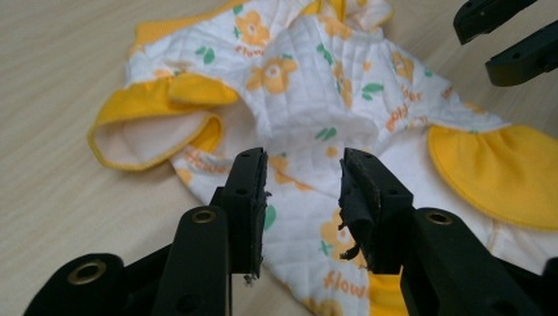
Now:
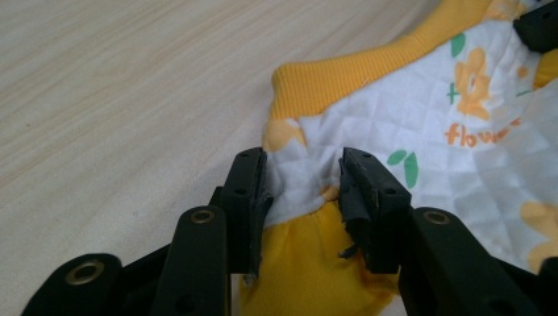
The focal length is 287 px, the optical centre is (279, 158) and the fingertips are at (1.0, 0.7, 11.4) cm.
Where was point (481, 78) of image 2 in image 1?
[260, 28]
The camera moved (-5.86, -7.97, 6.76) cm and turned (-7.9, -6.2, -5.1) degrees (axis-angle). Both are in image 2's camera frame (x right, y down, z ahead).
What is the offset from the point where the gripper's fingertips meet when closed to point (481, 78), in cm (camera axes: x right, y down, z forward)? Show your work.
Match in image 1: (260, 28)
Lens distortion: small
With the camera's turn undone = (260, 28) rotated by (7.9, 6.2, 5.1) degrees = (305, -23)
Shift in x = 305 − 481 = -176 px
Pixels from centre = 305 − 279 = 26 px
Depth = (focal length × move right − pixels from centre × move ahead) ÷ shift = (287 × (-5.86) − 26 × 6.76) ÷ (-176) = (-1681.82 − 175.76) ÷ (-176) = -1857.58 ÷ (-176) = 10.6 cm
Right of the camera = (x − centre x) × depth ÷ focal length = (481 − 279) × 10.6 ÷ 287 = 7.5 cm
Down from the camera = (y − centre y) × depth ÷ focal length = (78 − 158) × 10.6 ÷ 287 = -3.0 cm
From the fingertips = (right, down, depth) − fingertips = (7.5, -3.0, 10.6) − (1.0, 0.7, 11.4) = (6.5, -3.7, -0.8) cm
Would the fingertips close on that exact spot? no
